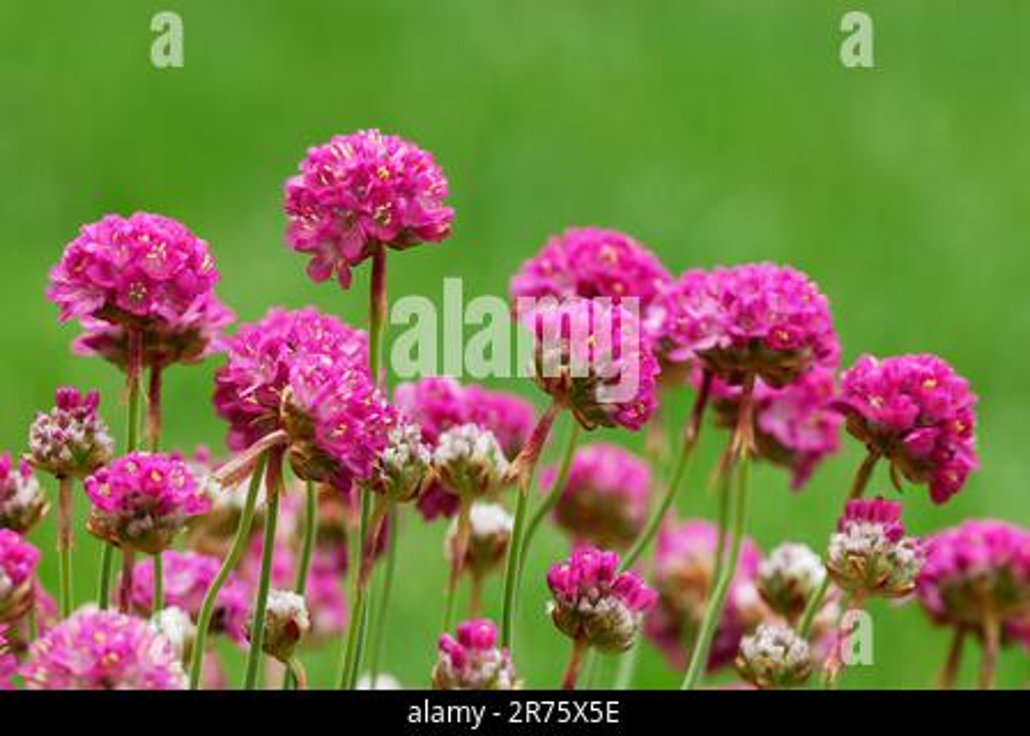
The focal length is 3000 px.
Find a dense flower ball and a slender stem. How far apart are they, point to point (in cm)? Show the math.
Dense flower ball: at (132, 272), depth ≈ 41.4 cm
Slender stem: at (265, 569), depth ≈ 39.7 cm
Difference in the image plane ≈ 4.4 cm
Depth difference = 41.4 - 39.7 = 1.7 cm
Straight-line distance = √(difference in the image plane² + depth difference²) = √(4.4² + 1.7²) = 4.7 cm
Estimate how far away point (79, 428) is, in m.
0.422
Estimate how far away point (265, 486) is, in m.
0.410
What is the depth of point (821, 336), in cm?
44.7
